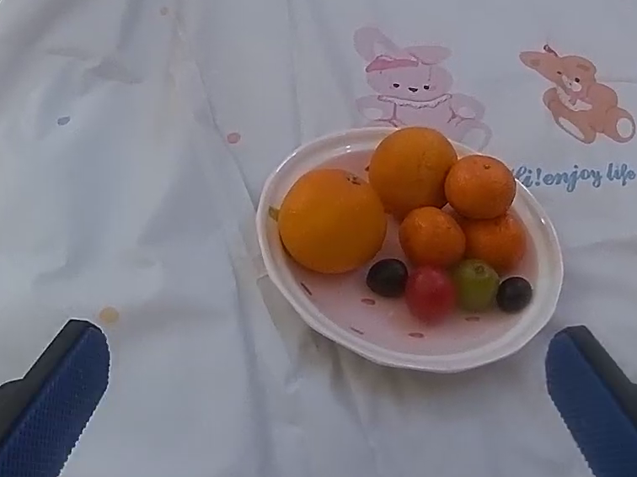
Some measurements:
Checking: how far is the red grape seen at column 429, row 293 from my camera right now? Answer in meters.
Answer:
Approximately 0.287 meters.
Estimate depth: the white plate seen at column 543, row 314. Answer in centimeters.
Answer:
About 27.8 centimeters from the camera.
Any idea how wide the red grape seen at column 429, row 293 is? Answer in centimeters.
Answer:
I'd say 3.1 centimeters.
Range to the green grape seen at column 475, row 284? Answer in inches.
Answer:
Roughly 11.5 inches from the viewpoint.
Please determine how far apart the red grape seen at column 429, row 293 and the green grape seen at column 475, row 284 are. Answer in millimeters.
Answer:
Close to 30 millimeters.
